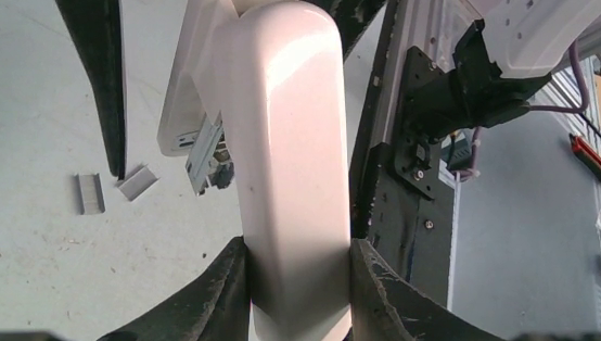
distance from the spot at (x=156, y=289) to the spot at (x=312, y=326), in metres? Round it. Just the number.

0.20

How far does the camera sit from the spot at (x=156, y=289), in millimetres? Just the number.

300

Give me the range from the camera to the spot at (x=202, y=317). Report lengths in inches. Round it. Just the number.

3

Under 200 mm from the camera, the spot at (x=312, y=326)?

Yes.

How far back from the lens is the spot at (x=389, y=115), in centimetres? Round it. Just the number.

51

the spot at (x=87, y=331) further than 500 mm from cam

No.

